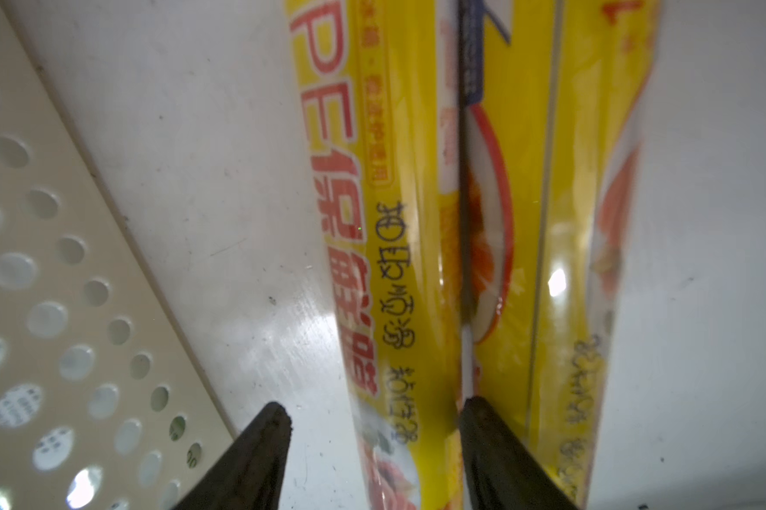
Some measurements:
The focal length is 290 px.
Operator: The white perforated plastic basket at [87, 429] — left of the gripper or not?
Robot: Yes.
